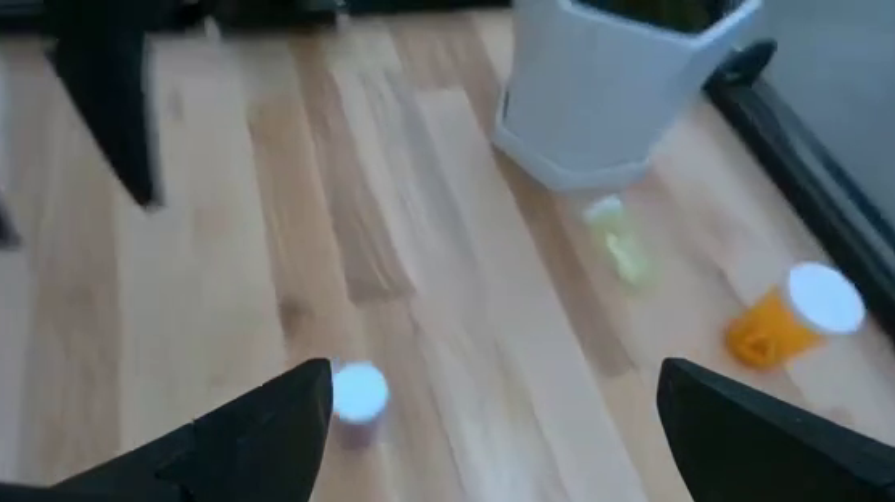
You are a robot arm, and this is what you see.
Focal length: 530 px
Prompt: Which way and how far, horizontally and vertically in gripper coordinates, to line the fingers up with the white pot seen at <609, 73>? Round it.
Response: right: 8 cm, up: 7 cm

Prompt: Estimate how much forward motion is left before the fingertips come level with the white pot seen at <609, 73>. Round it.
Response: 23 cm

